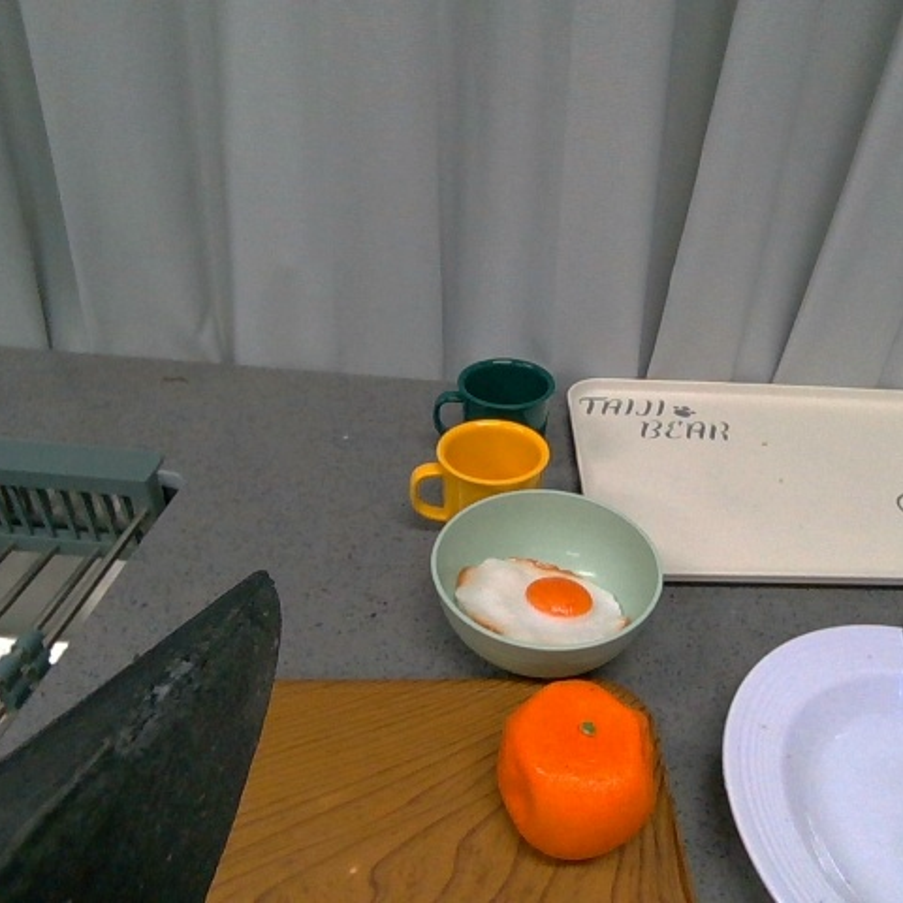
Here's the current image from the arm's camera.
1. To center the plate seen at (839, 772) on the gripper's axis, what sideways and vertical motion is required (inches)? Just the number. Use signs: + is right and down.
[6.2, 10.6]
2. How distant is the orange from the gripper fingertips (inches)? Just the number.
9.5
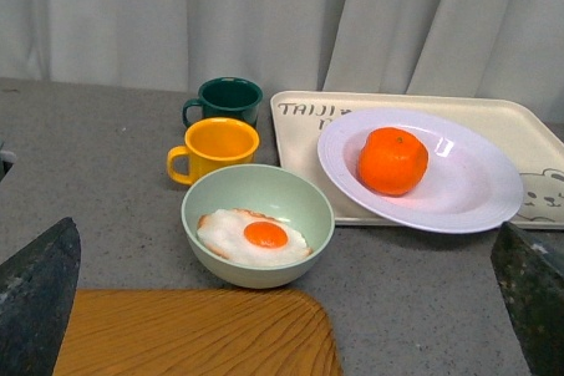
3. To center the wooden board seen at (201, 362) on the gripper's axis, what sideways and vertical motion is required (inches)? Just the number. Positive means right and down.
[-1.4, 9.8]
